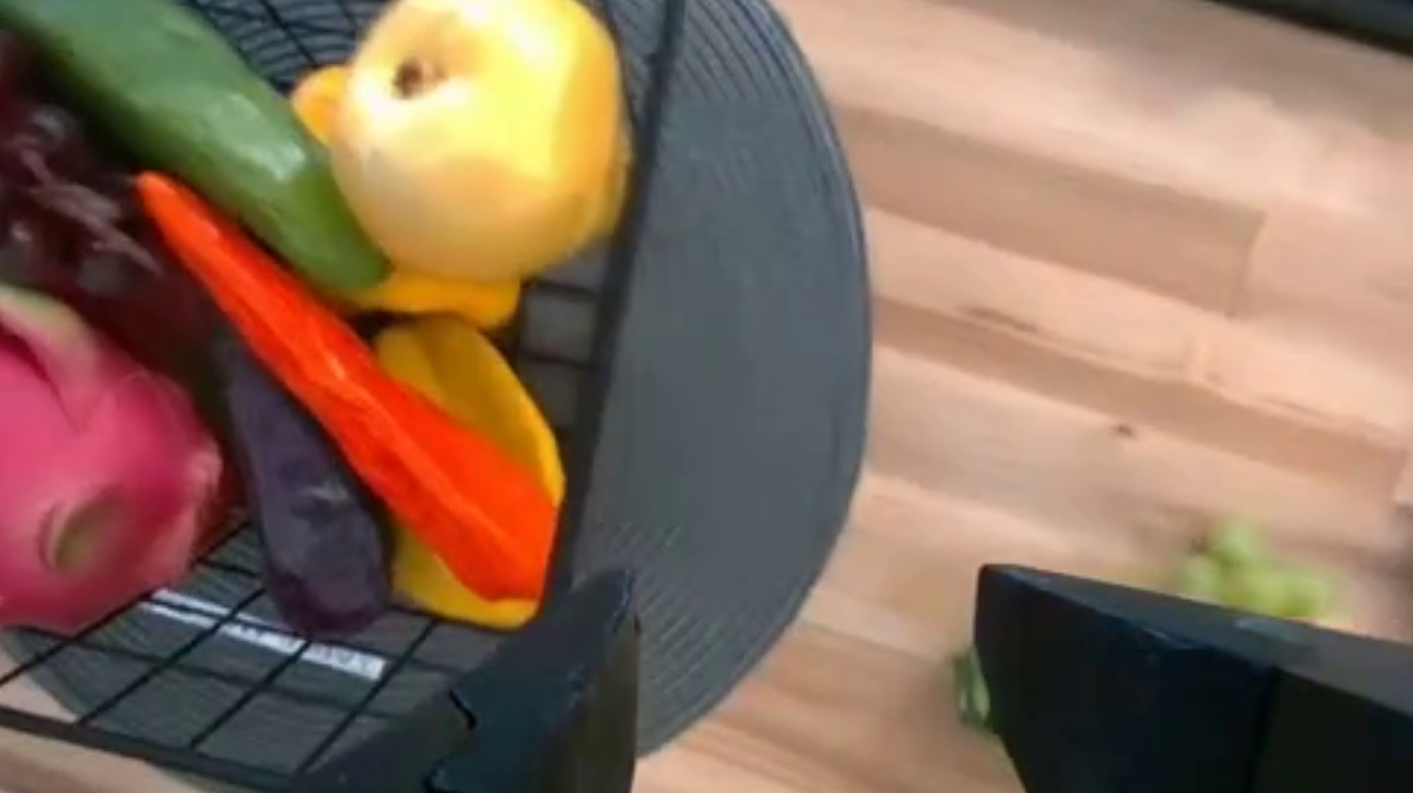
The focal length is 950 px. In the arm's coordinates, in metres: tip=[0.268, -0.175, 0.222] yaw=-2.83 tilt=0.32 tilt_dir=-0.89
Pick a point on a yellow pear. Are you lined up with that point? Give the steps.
Yellow pear: pixel (477, 130)
Where the gripper would land: (832, 454)
Offset right in the image ≈ -0.080 m
Offset up in the image ≈ 0.082 m
Image right, in the arm's axes = (cos(yaw), sin(yaw)) = (cos(-2.83), sin(-2.83)) = (-0.952, -0.307)
Image up, in the arm's axes = (-sin(yaw), cos(yaw)) = (0.307, -0.952)
Move = offset right × image right + offset up × image up = -0.080 × (-0.952, -0.307) + 0.082 × (0.307, -0.952) = (0.101, -0.054) m
Target = tip + move = (0.268, -0.175) + (0.101, -0.054) = (0.369, -0.229) m
Length of the move = √(0.101² + (-0.054)²) = 0.115 m
Lined up (within 0.02 m)? 0.115 ≥ 0.02, so no
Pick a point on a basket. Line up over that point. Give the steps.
Basket: pixel (189, 688)
Where the gripper would land: (832, 454)
Offset right in the image ≈ -0.248 m
Offset up in the image ≈ -0.094 m
Image right, in the arm's axes = (cos(yaw), sin(yaw)) = (cos(-2.83), sin(-2.83)) = (-0.952, -0.307)
Image up, in the arm's axes = (-sin(yaw), cos(yaw)) = (0.307, -0.952)
Move = offset right × image right + offset up × image up = -0.248 × (-0.952, -0.307) + (-0.094) × (0.307, -0.952) = (0.207, 0.166) m
Target = tip + move = (0.268, -0.175) + (0.207, 0.166) = (0.475, -0.009) m
Length of the move = √(0.207² + 0.166²) = 0.265 m
Lined up before moving (within 0.02 m)? 0.265 ≥ 0.02, so no
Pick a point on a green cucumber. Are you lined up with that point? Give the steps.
Green cucumber: pixel (163, 86)
Where the gripper would land: (832, 454)
Offset right in the image ≈ -0.169 m
Offset up in the image ≈ 0.099 m
Image right, in the arm's axes = (cos(yaw), sin(yaw)) = (cos(-2.83), sin(-2.83)) = (-0.952, -0.307)
Image up, in the arm's axes = (-sin(yaw), cos(yaw)) = (0.307, -0.952)
Move = offset right × image right + offset up × image up = -0.169 × (-0.952, -0.307) + 0.099 × (0.307, -0.952) = (0.191, -0.042) m
Target = tip + move = (0.268, -0.175) + (0.191, -0.042) = (0.459, -0.217) m
Length of the move = √(0.191² + (-0.042)²) = 0.196 m
Lined up (within 0.02 m)? 0.196 ≥ 0.02, so no
